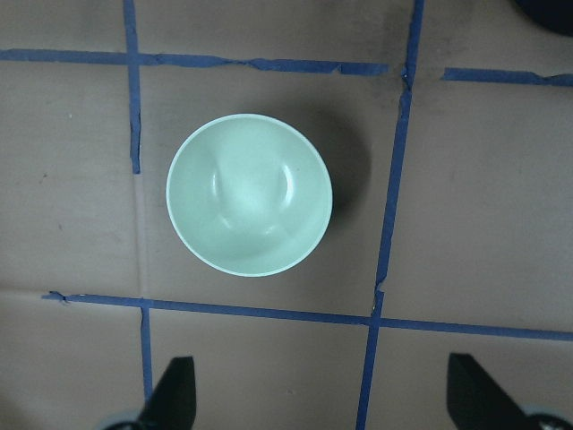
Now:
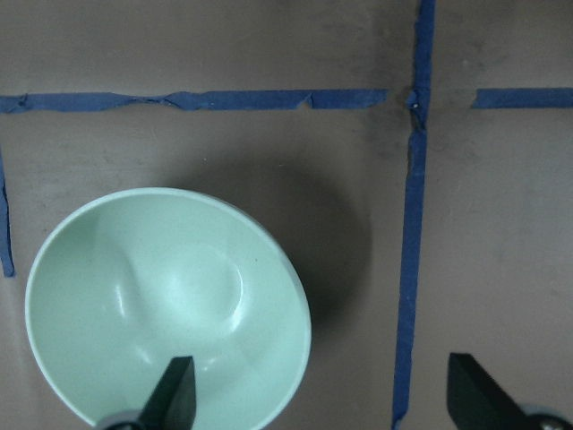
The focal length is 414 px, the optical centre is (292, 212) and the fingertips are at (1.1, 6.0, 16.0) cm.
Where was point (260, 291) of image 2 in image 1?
[300, 188]
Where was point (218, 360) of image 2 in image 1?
[270, 233]
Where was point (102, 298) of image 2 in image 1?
[204, 185]
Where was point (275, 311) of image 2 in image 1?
[309, 200]
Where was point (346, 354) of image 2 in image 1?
[349, 237]
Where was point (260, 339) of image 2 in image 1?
[296, 220]
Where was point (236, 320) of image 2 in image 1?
[283, 207]
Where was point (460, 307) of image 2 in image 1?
[424, 209]
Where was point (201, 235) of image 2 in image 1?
[267, 149]
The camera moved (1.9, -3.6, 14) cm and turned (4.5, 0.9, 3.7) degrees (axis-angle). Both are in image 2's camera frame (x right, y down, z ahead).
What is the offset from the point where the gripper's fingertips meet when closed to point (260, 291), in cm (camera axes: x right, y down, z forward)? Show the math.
Same point in image 1: (300, 188)
Lens distortion: small
Without the rotation = (300, 188) rotated by (-4.5, -0.9, -3.7) degrees = (293, 220)
Disparity in y = 220 − 291 = -71 px
Pixels from centre = 220 − 212 = 8 px
Depth = (focal length × move down − pixels from centre × move ahead) / disparity = (414 × (-3.6) − 8 × 14) / (-71) = (-1490.4 − 112) / (-71) = -1602.4 / (-71) = 22.6 cm
Right of the camera = (x − centre x) × depth / focal length = (260 − 292) × 22.6 / 414 = -1.7 cm
Down from the camera = (y − centre y) × depth / focal length = (291 − 212) × 22.6 / 414 = 4.3 cm
Offset = (right, down, depth) − fingertips = (-1.7, 4.3, 22.6) − (1.1, 6.0, 16.0) = (-2.8, -1.7, 6.6) cm
Would the fingertips close on that exact spot? no
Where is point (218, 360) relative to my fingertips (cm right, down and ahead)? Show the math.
Same point in image 1: (270, 233)
Lens distortion: small
Without the rotation = (270, 233) rotated by (-4.5, -0.9, -3.7) degrees = (266, 267)
Disparity in y = 267 − 360 = -93 px
Pixels from centre = 267 − 212 = 55 px
Depth = (focal length × move down − pixels from centre × move ahead) / disparity = (414 × (-3.6) − 55 × 14) / (-93) = (-1490.4 − 770) / (-93) = -2260.4 / (-93) = 24.3 cm
Right of the camera = (x − centre x) × depth / focal length = (218 − 292) × 24.3 / 414 = -4.3 cm
Down from the camera = (y − centre y) × depth / focal length = (360 − 212) × 24.3 / 414 = 8.7 cm
Offset = (right, down, depth) − fingertips = (-4.3, 8.7, 24.3) − (1.1, 6.0, 16.0) = (-5.4, 2.7, 8.3) cm
Would the fingertips close on that exact spot? no
